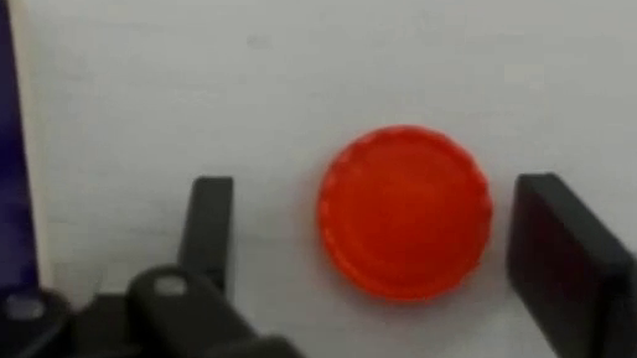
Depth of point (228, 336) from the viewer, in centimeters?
10.9 centimeters
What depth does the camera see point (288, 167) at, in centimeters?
17.1 centimeters
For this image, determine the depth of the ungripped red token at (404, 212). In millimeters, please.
169 millimeters
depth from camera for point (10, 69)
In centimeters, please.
13.4 centimeters
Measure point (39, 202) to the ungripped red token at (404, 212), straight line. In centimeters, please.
6.7 centimeters
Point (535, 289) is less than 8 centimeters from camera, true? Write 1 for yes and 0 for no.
0
